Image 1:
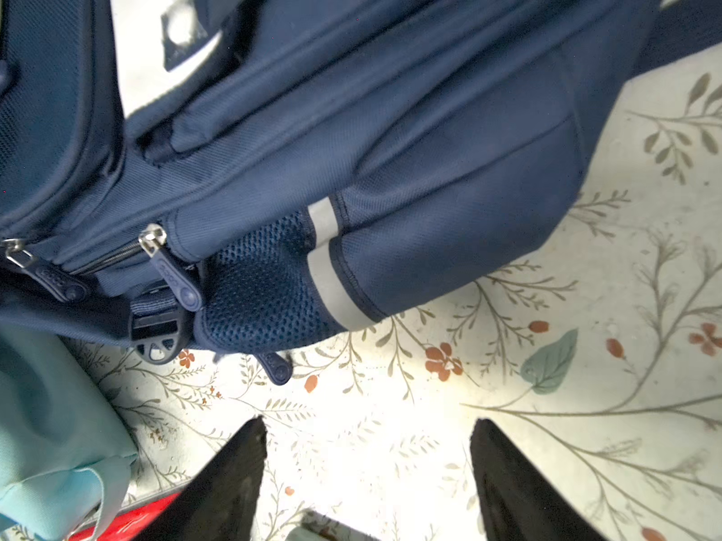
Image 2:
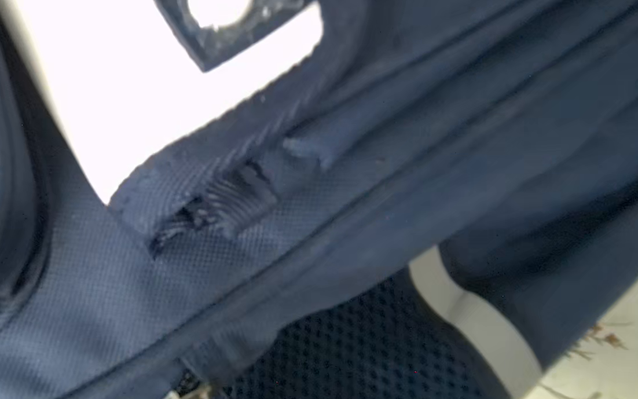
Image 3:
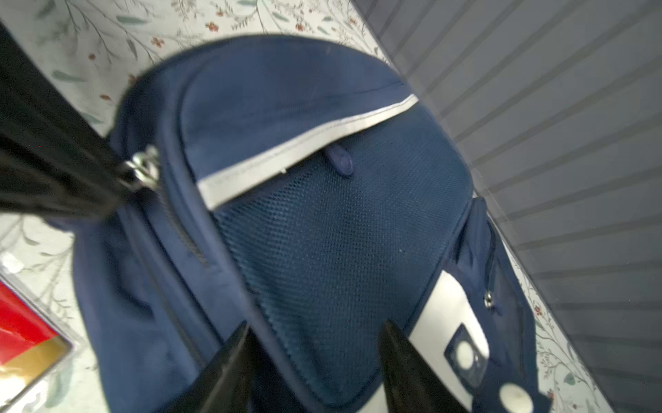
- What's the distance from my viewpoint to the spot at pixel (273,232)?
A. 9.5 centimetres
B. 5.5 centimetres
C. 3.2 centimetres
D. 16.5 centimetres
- A
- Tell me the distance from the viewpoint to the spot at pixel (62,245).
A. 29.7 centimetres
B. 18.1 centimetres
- B
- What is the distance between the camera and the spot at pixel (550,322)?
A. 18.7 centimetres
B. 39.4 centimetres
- B
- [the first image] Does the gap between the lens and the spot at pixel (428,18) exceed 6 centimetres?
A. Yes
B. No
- A
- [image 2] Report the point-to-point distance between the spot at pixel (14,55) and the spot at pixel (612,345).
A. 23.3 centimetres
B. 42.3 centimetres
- A
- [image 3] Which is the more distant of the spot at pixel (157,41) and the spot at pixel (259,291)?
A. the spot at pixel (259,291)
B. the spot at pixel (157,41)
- B
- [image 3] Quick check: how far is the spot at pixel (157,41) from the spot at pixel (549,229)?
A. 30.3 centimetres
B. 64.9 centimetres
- B
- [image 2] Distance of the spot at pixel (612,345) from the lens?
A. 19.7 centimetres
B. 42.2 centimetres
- A
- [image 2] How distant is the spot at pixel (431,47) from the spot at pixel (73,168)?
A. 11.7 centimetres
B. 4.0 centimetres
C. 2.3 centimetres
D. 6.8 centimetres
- D
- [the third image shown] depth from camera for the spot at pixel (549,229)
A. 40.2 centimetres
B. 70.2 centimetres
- A
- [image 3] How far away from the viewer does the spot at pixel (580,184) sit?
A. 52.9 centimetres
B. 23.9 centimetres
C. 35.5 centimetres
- C
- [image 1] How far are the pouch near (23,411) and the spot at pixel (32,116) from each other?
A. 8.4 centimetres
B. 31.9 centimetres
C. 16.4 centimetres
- C
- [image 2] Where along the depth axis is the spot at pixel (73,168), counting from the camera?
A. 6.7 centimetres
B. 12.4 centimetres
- A
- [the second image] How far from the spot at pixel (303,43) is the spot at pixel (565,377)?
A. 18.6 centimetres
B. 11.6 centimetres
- A
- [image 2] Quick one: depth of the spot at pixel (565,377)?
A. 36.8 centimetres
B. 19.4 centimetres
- B
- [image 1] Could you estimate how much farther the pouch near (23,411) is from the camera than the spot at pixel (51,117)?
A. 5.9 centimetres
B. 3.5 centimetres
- A
